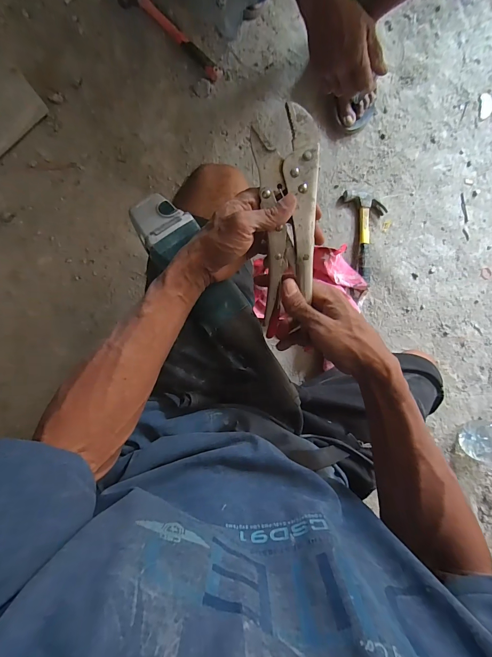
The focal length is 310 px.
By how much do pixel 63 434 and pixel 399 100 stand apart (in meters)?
0.981

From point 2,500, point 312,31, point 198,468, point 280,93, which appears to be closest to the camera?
point 2,500

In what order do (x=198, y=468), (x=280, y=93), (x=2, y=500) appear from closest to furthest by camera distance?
1. (x=2, y=500)
2. (x=198, y=468)
3. (x=280, y=93)

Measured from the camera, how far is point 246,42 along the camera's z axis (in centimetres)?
70.8

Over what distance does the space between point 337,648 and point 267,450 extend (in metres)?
0.172

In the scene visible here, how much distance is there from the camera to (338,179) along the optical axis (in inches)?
28.64

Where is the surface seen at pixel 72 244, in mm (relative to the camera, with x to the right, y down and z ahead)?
(-366, -176, 651)

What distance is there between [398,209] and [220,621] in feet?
2.722

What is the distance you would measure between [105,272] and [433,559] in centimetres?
69.2

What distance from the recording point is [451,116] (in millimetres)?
794

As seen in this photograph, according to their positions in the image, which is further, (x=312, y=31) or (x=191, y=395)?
(x=312, y=31)

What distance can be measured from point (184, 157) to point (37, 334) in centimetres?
49.1

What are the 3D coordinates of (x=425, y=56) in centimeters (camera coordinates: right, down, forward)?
(45.5, -69.0, 78.4)

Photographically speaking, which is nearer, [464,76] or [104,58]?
[104,58]

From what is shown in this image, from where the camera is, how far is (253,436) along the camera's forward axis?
352 mm

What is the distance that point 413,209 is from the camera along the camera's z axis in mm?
756

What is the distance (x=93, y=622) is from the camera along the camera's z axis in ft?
0.477

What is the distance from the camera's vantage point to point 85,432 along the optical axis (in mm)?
281

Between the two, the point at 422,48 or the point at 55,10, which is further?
the point at 422,48

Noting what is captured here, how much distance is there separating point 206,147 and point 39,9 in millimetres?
452

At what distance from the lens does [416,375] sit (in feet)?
1.841

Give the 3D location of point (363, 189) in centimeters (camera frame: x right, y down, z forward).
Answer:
(27.5, -32.5, 72.5)

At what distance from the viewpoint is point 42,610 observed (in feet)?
0.494
